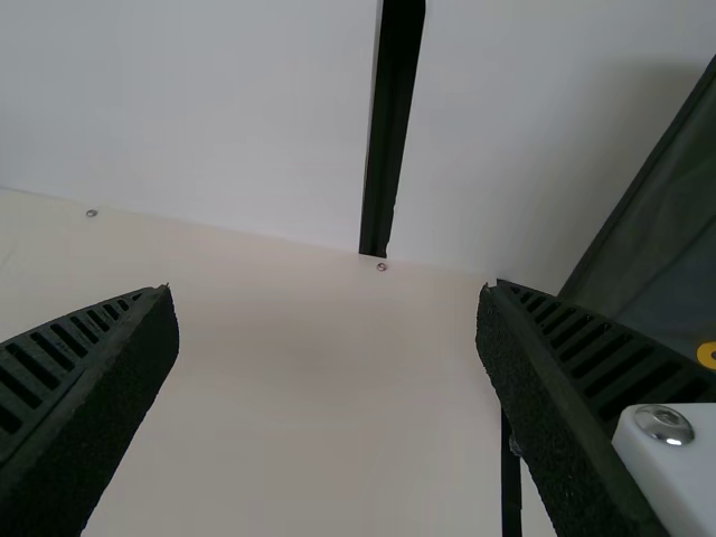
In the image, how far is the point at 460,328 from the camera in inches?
21.67

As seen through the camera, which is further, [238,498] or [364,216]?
[364,216]

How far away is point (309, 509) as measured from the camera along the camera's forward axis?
0.399 m

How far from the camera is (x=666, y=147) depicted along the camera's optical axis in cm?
42.5

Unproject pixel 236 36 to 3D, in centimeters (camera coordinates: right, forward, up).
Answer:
(-12.3, 43.7, 23.2)

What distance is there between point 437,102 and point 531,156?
12.0 centimetres

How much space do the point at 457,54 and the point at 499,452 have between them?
395 millimetres

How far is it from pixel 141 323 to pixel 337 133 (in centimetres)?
43.6

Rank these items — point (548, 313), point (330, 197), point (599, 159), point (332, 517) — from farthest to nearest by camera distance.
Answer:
point (330, 197)
point (599, 159)
point (332, 517)
point (548, 313)

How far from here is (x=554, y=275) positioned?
0.590 meters

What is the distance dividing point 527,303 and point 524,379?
21mm

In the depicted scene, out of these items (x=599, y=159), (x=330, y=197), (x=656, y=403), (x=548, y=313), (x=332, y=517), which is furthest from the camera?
(x=330, y=197)

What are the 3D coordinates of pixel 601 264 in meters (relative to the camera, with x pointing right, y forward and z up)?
(0.288, 0.518, 0.004)

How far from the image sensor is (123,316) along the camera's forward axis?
0.314 ft

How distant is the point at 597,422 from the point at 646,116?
0.462m

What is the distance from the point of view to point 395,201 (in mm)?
553

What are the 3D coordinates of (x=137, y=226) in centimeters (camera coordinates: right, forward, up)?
(-32.0, 63.1, 6.0)

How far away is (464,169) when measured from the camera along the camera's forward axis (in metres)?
0.501

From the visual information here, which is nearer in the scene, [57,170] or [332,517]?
[332,517]

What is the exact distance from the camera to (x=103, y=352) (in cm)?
8.3

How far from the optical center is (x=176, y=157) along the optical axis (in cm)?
56.4

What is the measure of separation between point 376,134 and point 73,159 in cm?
42.9

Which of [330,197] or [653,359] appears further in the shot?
[330,197]
